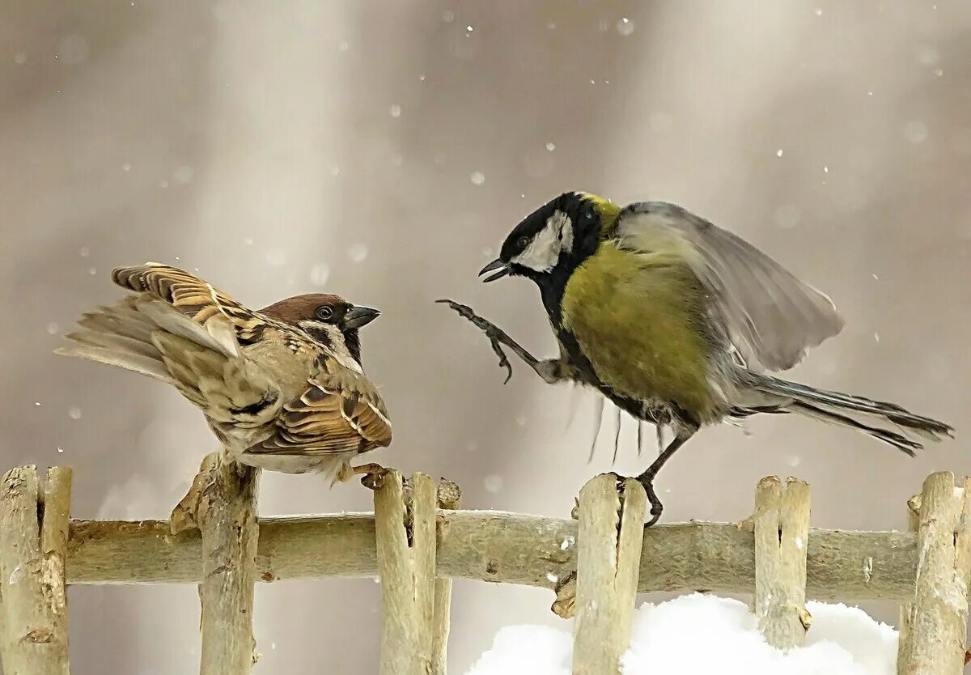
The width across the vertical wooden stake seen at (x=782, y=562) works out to 1.4 cm.
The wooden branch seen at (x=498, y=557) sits 41.7 cm from the camera.
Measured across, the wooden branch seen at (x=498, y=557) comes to 1.9 cm.
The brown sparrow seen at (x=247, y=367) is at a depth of 38.4 cm.
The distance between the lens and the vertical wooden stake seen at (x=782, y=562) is 39.7 cm.
